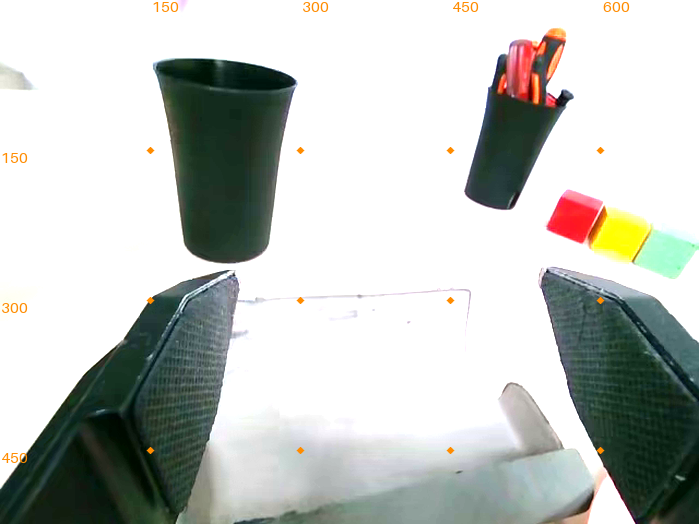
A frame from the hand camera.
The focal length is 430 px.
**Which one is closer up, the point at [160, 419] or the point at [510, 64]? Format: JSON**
{"estimate": "point at [160, 419]"}

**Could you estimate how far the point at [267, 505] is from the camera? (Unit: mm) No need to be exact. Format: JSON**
{"estimate_mm": 156}

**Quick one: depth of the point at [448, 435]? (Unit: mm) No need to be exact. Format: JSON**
{"estimate_mm": 197}

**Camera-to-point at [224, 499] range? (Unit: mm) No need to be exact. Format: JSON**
{"estimate_mm": 155}

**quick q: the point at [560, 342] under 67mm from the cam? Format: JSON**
{"estimate": false}

